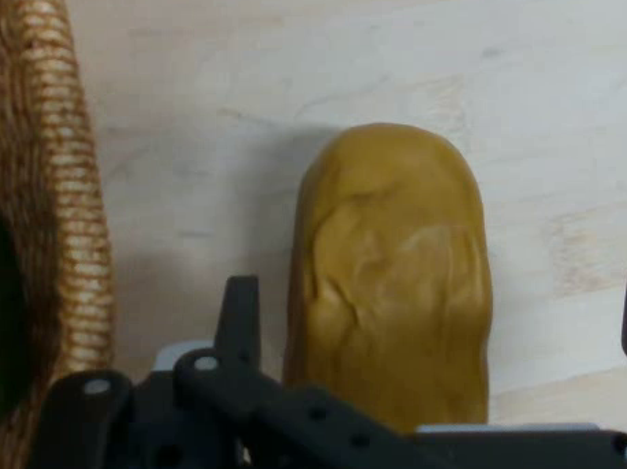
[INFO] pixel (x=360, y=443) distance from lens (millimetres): 110
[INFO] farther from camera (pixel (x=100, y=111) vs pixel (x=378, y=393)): pixel (x=100, y=111)
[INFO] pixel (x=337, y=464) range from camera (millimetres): 104
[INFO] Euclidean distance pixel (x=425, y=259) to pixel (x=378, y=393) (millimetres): 33
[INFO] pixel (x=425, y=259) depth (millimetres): 198
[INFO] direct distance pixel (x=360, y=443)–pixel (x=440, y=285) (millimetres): 92
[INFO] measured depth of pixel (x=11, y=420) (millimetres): 228
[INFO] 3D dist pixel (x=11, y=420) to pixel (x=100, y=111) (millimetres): 91
